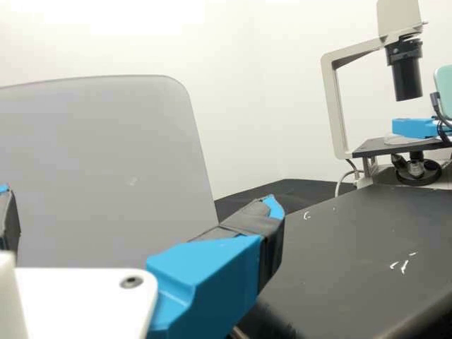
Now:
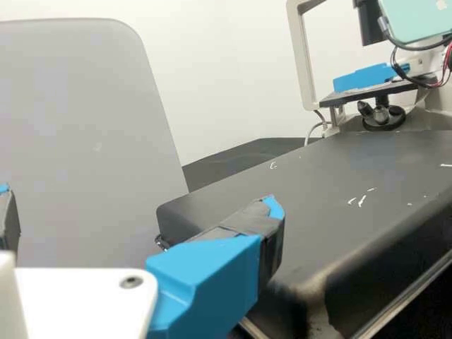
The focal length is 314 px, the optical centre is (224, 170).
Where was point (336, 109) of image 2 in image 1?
[369, 159]
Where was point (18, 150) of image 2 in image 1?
[74, 191]
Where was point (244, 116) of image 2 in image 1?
[271, 156]
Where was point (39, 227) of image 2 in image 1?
[83, 264]
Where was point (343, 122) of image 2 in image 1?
[376, 173]
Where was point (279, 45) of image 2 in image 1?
[309, 91]
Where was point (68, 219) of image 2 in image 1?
[110, 258]
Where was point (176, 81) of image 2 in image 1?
[208, 121]
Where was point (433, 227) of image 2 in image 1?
out of view
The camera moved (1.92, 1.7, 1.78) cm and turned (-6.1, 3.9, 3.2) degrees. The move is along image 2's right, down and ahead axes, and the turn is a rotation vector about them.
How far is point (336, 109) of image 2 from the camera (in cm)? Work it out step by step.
In image 1: (369, 159)
Lens distortion: small
Without the rotation = (369, 159) rotated by (6.1, -3.9, -3.2) degrees = (343, 119)
Parallax in y = 119 - 109 = 10 px
Pixels from centre = 119 - 170 = -51 px
Depth = (focal length × move down - pixels from centre × move ahead) / parallax = (314 × 1.7 - (-51) × 1.78) / 10 = (533.8 - (-90.78)) / 10 = 624.58 / 10 = 62.5 cm
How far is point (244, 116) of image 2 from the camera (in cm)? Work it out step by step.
In image 1: (271, 156)
Lens distortion: small
Without the rotation = (271, 156) rotated by (6.1, -3.9, -3.2) degrees = (248, 120)
Parallax in x = 248 - 244 = 4 px, too small to triangulate
Depth ≈ 136.1 cm
